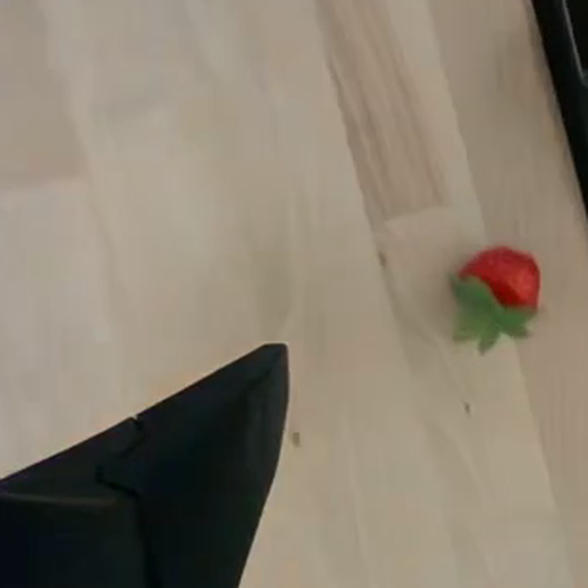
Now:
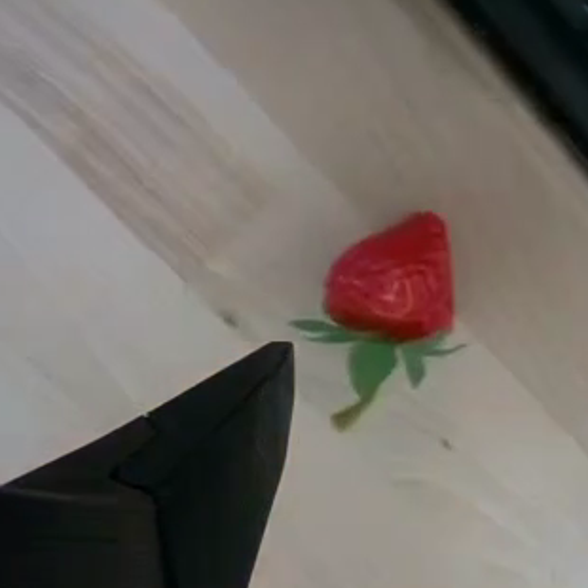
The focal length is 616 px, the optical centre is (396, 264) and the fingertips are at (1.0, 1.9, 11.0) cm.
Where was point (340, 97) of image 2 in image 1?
[507, 168]
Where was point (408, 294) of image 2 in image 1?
[526, 282]
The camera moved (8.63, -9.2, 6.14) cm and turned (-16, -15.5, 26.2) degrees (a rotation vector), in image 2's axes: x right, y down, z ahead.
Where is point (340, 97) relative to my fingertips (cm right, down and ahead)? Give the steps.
In image 1: (507, 168)
Lens distortion: small
Without the rotation = (507, 168) rotated by (16, 15.5, -26.2) degrees = (598, -124)
Shift in x = 598 - 340 = 258 px
Pixels from centre = 598 - 396 = 202 px
Depth = (focal length × move right - pixels from centre × move ahead) / shift = (616 × 8.63 - 202 × 6.14) / 258 = (5316.08 - 1240.28) / 258 = 4075.8 / 258 = 15.8 cm
Right of the camera = (x - centre x) × depth / focal length = (340 - 396) × 15.8 / 616 = -1.4 cm
Down from the camera = (y - centre y) × depth / focal length = (97 - 264) × 15.8 / 616 = -4.3 cm
Offset = (right, down, depth) - fingertips = (-1.4, -4.3, 15.8) - (1.0, 1.9, 11.0) = (-2.4, -6.2, 4.8) cm
Would the fingertips close on that exact spot? no
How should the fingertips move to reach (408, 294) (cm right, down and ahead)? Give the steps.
In image 1: (526, 282)
Lens distortion: small
Without the rotation = (526, 282) rotated by (16, 15.5, -26.2) degrees = (672, -7)
Shift in y = -7 - 294 = -301 px
Pixels from centre = -7 - 264 = -271 px
Depth = (focal length × move down - pixels from centre × move ahead) / shift = (616 × (-9.2) - (-271) × 6.14) / (-301) = (-5667.2 - (-1663.94)) / (-301) = -4003.26 / (-301) = 13.3 cm
Right of the camera = (x - centre x) × depth / focal length = (408 - 396) × 13.3 / 616 = 0.3 cm
Down from the camera = (y - centre y) × depth / focal length = (294 - 264) × 13.3 / 616 = 0.6 cm
Offset = (right, down, depth) - fingertips = (0.3, 0.6, 13.3) - (1.0, 1.9, 11.0) = (-0.7, -1.3, 2.3) cm
Would the fingertips close on that exact spot? no
